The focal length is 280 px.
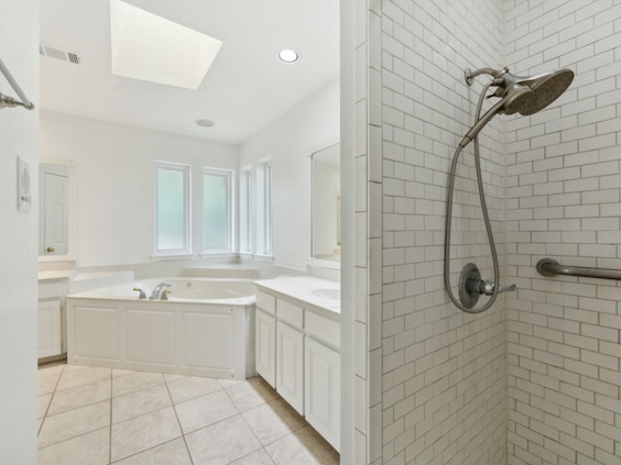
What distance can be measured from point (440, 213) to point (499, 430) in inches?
44.6

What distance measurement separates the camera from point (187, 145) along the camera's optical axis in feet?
13.1

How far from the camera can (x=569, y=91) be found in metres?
1.19

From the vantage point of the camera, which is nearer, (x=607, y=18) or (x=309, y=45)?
(x=607, y=18)

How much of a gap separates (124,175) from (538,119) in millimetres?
4130

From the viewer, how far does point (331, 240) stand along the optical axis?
8.38 ft

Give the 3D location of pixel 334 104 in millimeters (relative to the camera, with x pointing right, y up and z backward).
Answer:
(214, 1138, -2487)

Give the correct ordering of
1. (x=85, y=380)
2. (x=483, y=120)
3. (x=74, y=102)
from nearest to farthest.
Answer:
(x=483, y=120)
(x=85, y=380)
(x=74, y=102)

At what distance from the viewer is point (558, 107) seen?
122 centimetres

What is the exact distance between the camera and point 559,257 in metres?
1.23

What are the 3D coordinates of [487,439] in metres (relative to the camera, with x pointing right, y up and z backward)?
(0.79, -0.93, -1.24)

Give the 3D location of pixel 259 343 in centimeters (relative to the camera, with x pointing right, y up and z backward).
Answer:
(-43, -93, -236)

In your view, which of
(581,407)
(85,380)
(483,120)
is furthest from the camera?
(85,380)

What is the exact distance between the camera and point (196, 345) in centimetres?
249

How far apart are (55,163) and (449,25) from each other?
4037mm

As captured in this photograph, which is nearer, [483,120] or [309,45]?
[483,120]

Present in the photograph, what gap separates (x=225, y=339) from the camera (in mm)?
2431

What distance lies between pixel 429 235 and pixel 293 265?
7.09ft

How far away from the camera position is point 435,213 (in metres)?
1.00

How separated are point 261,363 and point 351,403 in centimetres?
167

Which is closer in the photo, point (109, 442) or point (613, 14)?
point (613, 14)

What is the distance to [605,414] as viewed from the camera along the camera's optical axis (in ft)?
3.62

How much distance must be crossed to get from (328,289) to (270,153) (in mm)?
2075
